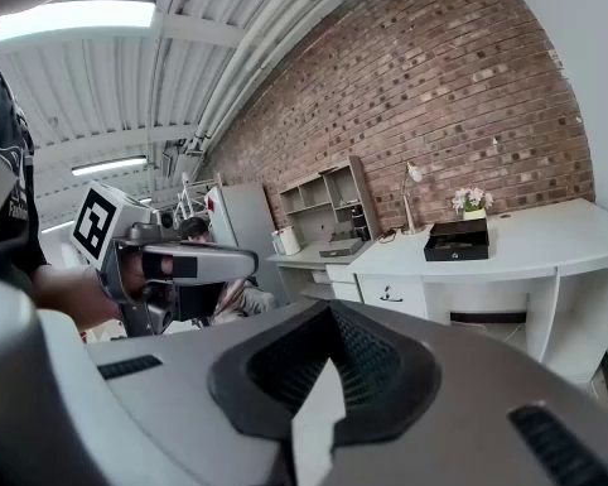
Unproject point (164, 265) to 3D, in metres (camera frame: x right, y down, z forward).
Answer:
(-0.131, 0.025, 0.164)

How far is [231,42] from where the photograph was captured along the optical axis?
1099 mm

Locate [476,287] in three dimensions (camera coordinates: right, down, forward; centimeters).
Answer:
(102.9, 31.6, 90.1)

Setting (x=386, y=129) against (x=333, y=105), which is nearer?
(x=386, y=129)

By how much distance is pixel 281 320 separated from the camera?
0.299 ft

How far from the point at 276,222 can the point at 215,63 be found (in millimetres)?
2033

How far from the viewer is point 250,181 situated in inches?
97.56

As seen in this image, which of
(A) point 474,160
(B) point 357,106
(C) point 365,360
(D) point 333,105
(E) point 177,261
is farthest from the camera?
(D) point 333,105

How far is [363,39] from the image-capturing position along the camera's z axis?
814mm

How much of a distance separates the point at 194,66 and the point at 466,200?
2801mm

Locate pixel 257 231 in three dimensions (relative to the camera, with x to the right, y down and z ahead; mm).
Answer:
(-513, -119, 2120)

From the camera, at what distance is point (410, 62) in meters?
0.71

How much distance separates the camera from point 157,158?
11.062 ft

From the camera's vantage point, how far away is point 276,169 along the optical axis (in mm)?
1982

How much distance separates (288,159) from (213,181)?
2.00 meters

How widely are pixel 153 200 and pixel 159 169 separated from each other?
83.6cm

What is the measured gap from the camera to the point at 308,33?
105.7 cm

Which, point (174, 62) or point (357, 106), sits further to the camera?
point (174, 62)

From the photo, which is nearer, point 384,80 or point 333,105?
point 384,80

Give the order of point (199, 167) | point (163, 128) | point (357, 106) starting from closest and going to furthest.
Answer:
1. point (357, 106)
2. point (163, 128)
3. point (199, 167)

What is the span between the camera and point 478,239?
57.8 centimetres

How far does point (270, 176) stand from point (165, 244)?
2088 mm

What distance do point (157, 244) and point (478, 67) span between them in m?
1.41
